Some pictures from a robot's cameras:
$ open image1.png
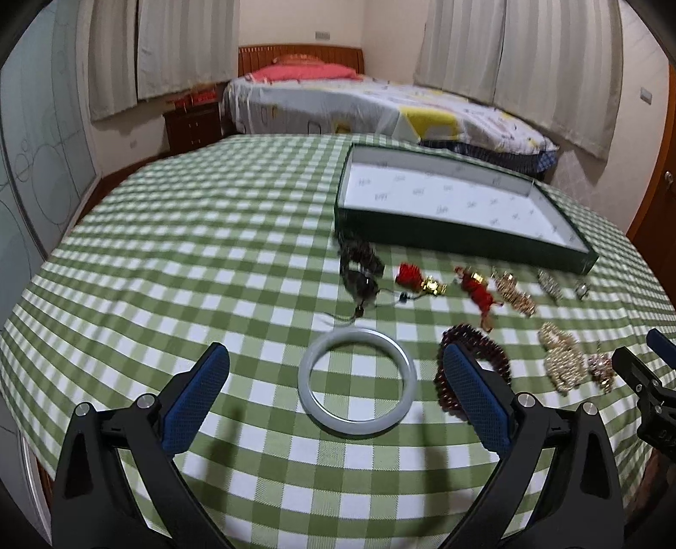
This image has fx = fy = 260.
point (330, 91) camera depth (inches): 28.2
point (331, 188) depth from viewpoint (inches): 12.7
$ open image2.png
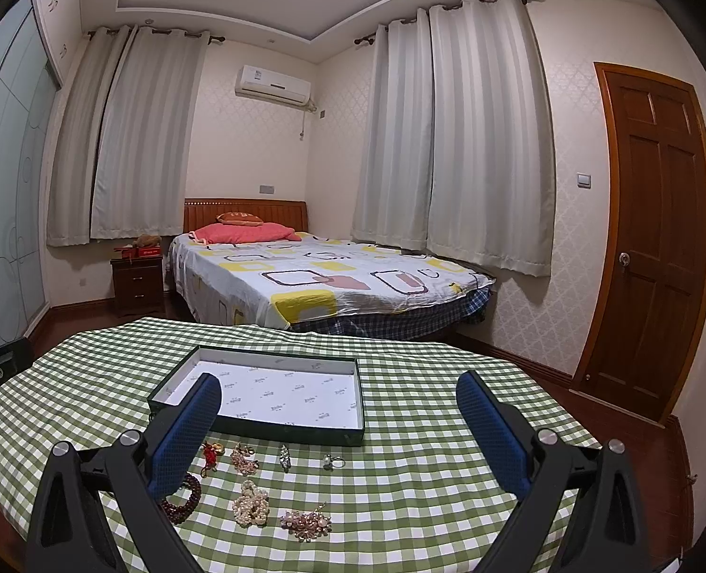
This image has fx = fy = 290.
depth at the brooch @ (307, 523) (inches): 8.8
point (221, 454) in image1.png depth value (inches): 4.2
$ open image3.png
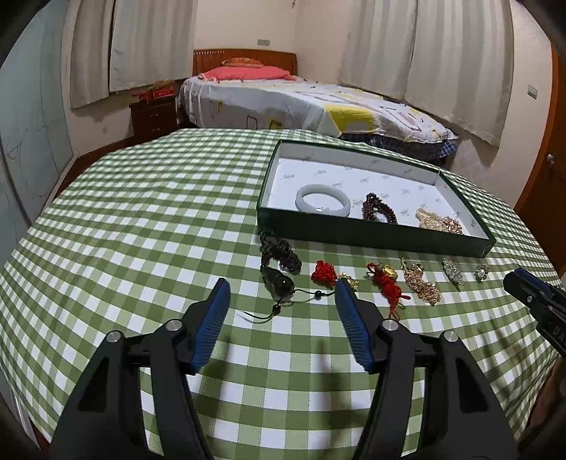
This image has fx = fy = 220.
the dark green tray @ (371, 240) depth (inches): 8.3
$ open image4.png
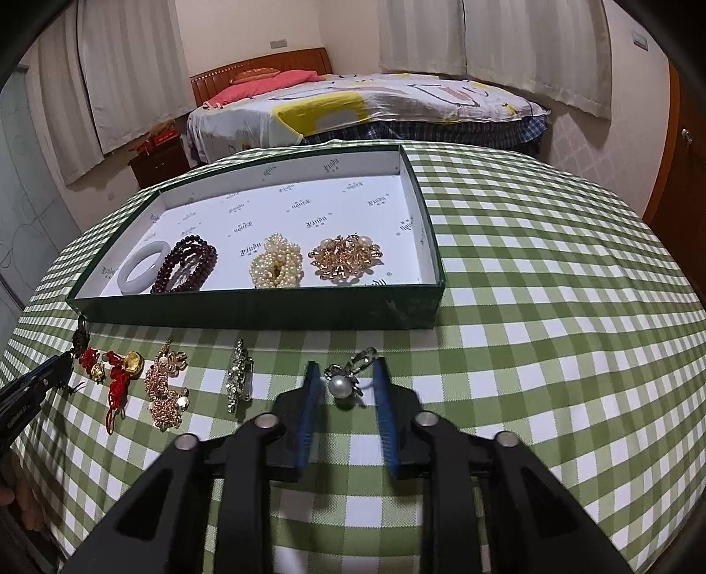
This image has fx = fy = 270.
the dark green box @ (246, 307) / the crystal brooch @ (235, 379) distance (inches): 1.5
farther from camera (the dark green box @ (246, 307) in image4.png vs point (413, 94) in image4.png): point (413, 94) in image4.png
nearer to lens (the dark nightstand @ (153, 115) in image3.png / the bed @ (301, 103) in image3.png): bed
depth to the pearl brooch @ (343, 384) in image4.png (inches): 4.5
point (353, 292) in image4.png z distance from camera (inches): 4.7
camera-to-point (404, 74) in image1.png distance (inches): 75.5
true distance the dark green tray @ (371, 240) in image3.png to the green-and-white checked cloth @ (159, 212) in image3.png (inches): 9.7
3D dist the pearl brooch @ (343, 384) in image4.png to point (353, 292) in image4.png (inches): 1.6
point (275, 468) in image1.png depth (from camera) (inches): 4.2
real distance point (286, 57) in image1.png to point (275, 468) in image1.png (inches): 100.5
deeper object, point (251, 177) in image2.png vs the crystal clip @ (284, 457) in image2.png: point (251, 177) in image2.png
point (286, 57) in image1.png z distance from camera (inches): 65.8
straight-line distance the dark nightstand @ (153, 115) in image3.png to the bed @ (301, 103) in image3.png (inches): 67.5
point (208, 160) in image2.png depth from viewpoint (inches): 94.0
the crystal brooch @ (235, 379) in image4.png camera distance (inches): 4.9
